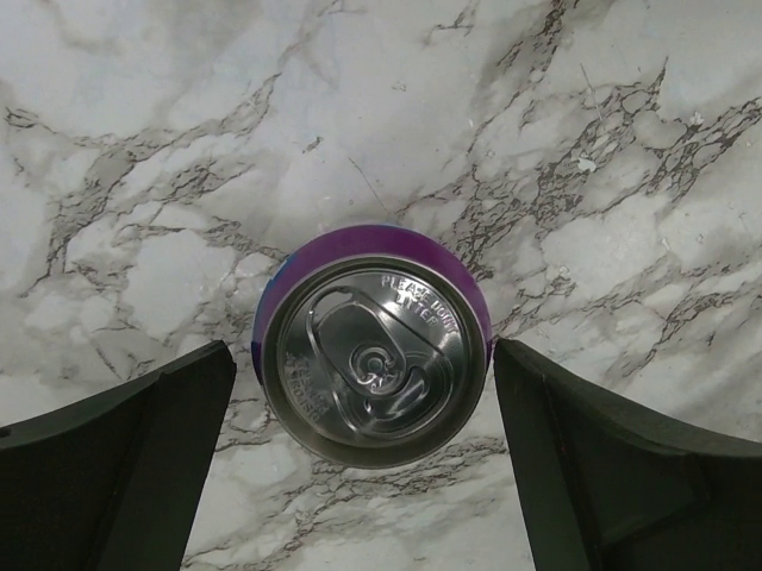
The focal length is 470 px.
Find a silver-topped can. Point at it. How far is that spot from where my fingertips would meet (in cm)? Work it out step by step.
Where the fingertips would meet: pixel (362, 349), depth ≈ 14.9 cm
Silver-topped can: pixel (372, 345), depth ≈ 11.1 cm
Ahead = object depth − fingertip depth = 11.1 − 14.9 = -3.8 cm
Right of the fingertips ≈ 0.4 cm
Down from the fingertips ≈ -0.6 cm
Straight-line distance = √(ahead² + right² + down²) = √((-3.8)² + 0.4² + (-0.6)²) = 3.9 cm
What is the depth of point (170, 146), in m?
0.209
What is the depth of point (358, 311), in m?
0.109
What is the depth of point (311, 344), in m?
0.111
